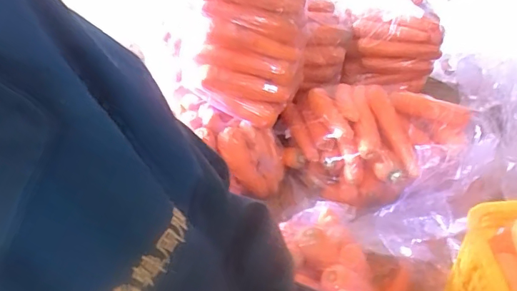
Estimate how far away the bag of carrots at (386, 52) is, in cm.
121.5
